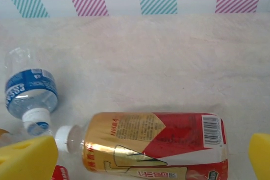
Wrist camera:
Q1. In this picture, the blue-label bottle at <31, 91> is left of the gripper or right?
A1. Left.

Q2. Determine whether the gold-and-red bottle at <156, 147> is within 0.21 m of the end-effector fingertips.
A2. Yes.

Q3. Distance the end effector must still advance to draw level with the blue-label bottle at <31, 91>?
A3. Approx. 15.1 cm.

